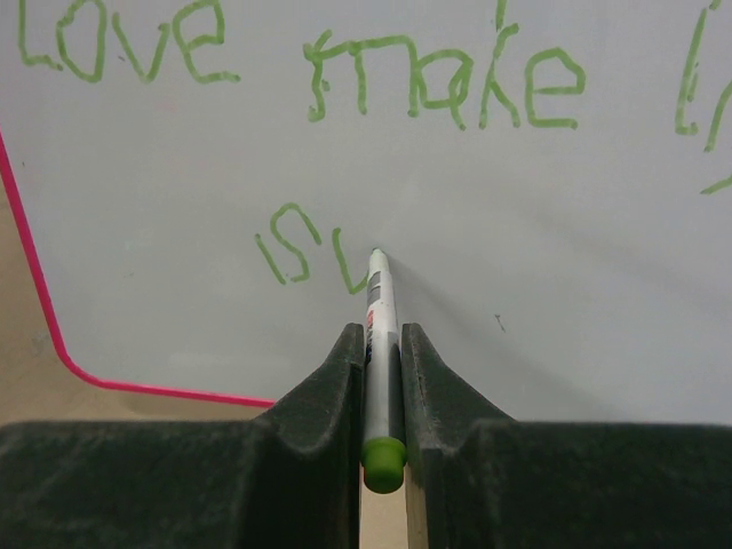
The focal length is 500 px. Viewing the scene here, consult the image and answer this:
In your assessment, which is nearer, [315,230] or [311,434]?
[311,434]

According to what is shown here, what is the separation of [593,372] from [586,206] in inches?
3.27

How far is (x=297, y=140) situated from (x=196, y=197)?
54 mm

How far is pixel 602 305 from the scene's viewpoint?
0.215m

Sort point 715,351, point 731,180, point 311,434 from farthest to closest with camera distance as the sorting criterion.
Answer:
point 715,351 → point 731,180 → point 311,434

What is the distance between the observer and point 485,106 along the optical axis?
188 mm

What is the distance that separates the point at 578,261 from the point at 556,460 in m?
0.194

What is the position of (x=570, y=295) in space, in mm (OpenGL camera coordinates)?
(91, -9, -216)

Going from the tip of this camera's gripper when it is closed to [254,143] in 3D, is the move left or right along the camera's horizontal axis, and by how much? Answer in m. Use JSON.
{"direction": "left", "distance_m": 0.051}

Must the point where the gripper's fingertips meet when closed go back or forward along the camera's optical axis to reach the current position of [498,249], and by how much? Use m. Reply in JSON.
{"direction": "forward", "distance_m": 0.063}

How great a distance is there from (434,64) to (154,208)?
0.445 ft

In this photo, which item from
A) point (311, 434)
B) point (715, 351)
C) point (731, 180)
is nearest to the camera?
point (311, 434)

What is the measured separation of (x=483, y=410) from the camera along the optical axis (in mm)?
84

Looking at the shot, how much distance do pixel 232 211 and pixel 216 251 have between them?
0.022 metres

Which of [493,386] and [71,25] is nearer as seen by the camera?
[71,25]

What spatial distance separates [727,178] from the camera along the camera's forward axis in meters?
0.185

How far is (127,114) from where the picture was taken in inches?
8.26

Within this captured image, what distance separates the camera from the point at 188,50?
19.6cm

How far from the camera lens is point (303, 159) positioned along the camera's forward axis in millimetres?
207

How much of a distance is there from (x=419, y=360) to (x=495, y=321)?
127 millimetres

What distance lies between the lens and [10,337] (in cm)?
34.4

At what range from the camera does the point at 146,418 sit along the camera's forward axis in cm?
30.4

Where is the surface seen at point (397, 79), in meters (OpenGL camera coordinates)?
(0.012, 0.074, -0.189)

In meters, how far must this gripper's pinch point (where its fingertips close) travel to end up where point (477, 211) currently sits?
0.083

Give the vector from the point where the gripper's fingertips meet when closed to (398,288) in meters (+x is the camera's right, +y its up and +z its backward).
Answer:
(0.009, 0.011, -0.077)

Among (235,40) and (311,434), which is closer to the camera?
(311,434)

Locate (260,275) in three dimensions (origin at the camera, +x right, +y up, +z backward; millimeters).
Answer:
(-49, 0, -234)
